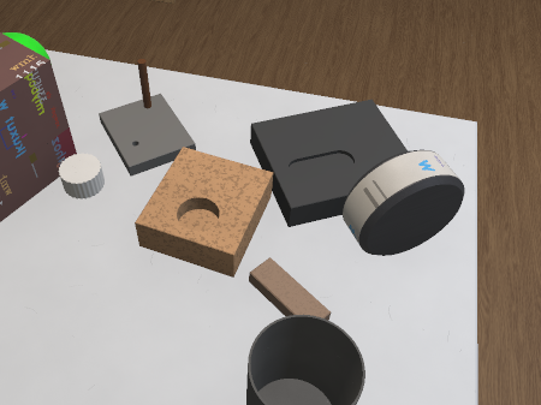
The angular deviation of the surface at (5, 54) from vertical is 90 deg.
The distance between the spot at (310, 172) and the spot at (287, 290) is 11.4 centimetres.
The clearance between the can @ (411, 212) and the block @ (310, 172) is 1.4 centimetres.
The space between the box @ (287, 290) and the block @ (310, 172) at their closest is 4.3 centimetres.
